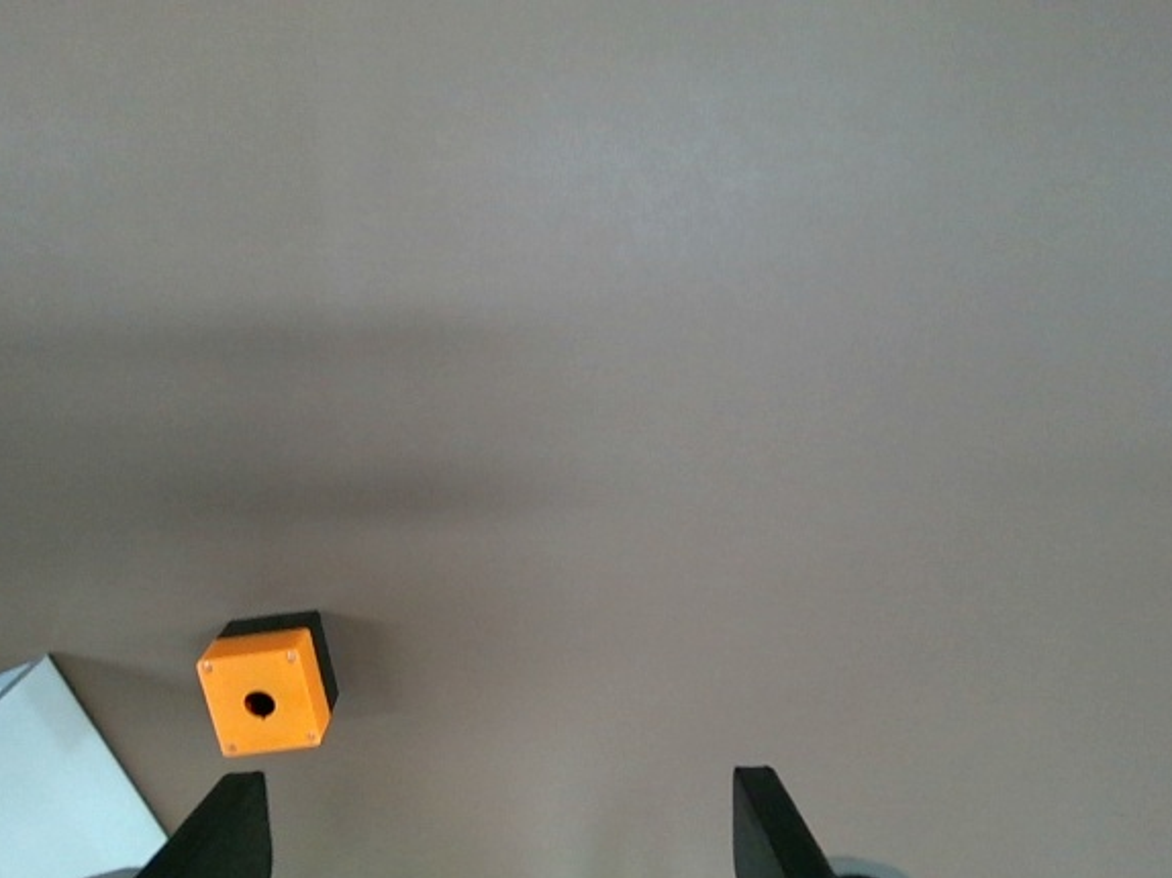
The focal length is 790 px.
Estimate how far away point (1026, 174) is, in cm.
52.4
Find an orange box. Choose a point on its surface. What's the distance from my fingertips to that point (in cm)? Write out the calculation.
Where the fingertips would meet: at (501, 780), depth: about 16.4 cm
Orange box: at (266, 672), depth: about 54.2 cm
Forward = object depth - fingertip depth = 54.2 - 16.4 = 37.8 cm
Right of the fingertips: about -18.7 cm
Down from the fingertips: about 6.4 cm
Total distance = sqrt(forward^2 + right^2 + down^2) = sqrt(37.8^2 + (-18.7)^2 + 6.4^2) = 42.7 cm
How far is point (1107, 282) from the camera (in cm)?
54.7
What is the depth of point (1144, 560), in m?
0.613
